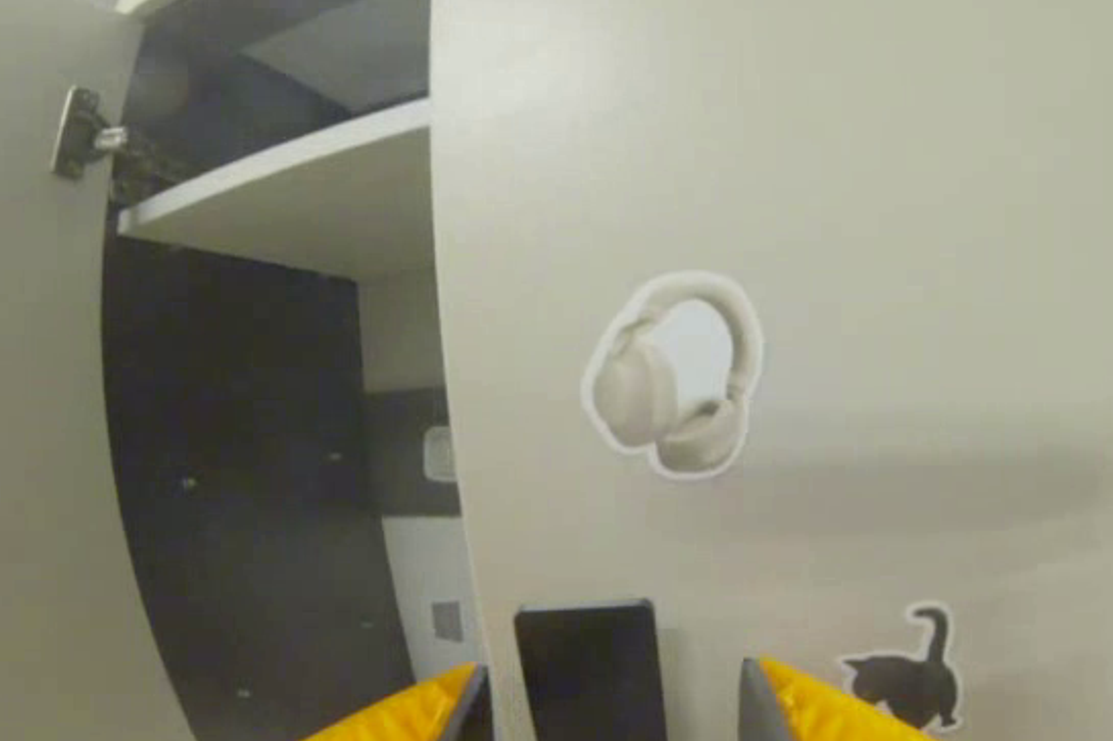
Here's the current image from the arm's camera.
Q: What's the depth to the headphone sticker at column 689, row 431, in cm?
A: About 16.9 centimeters.
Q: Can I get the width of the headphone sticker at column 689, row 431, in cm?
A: About 4.5 centimeters.
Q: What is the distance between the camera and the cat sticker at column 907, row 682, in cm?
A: About 15.9 centimeters.
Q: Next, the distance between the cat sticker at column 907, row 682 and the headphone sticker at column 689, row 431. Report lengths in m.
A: About 0.105 meters.
